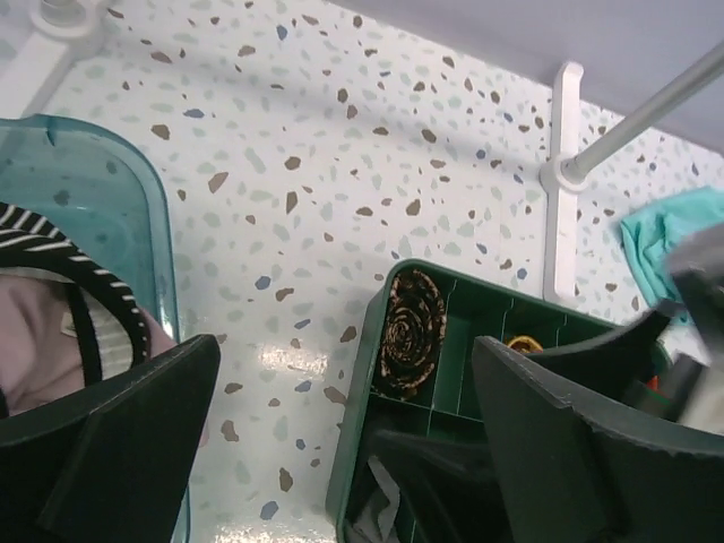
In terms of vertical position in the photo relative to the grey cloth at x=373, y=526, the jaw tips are further up.
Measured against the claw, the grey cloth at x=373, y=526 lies right.
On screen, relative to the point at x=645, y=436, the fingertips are higher.
